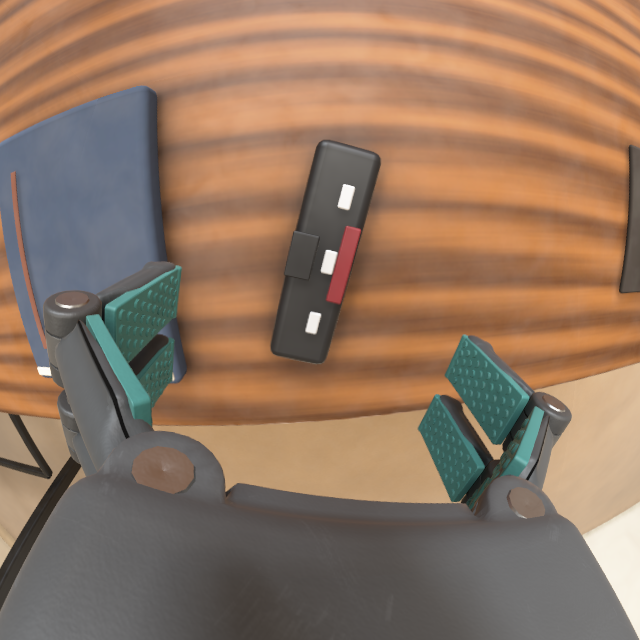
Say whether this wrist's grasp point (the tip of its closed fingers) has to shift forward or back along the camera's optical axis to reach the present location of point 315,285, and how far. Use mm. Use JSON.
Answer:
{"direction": "forward", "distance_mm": 122}

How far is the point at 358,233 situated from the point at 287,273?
6.0 centimetres

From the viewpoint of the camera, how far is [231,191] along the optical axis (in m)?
0.241

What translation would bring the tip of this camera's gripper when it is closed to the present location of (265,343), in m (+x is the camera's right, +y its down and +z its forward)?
(-0.047, 0.006, 0.163)

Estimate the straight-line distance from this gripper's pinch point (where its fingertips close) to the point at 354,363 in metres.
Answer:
0.178

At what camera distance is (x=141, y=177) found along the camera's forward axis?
20.7cm

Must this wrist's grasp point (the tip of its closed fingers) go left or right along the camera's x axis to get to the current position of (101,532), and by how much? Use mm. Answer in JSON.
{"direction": "left", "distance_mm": 19}

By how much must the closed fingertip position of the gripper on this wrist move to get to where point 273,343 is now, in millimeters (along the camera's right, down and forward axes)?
(-36, 4, 141)

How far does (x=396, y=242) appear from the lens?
261mm

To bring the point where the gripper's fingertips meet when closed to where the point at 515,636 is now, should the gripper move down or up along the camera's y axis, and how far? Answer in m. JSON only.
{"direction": "down", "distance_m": 0.019}

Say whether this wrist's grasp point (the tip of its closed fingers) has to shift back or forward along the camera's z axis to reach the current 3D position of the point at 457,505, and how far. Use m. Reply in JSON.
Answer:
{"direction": "back", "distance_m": 0.083}

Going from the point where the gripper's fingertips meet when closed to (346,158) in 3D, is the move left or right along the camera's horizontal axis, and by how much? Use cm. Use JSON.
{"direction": "right", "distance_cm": 2.1}

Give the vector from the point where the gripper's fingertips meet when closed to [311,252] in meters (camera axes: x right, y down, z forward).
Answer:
(-0.004, -0.065, 0.109)

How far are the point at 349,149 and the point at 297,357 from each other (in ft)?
0.556

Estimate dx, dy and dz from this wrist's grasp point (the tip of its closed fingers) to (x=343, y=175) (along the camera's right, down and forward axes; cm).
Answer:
(1.9, -11.9, 9.1)

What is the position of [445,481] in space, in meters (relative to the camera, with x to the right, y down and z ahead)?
(0.049, 0.063, 0.110)

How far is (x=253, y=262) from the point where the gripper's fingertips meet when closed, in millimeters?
158

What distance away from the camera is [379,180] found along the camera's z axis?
0.792 feet

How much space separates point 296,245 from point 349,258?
40 mm

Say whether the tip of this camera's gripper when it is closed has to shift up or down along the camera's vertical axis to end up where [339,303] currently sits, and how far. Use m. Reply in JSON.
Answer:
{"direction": "up", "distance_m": 0.028}
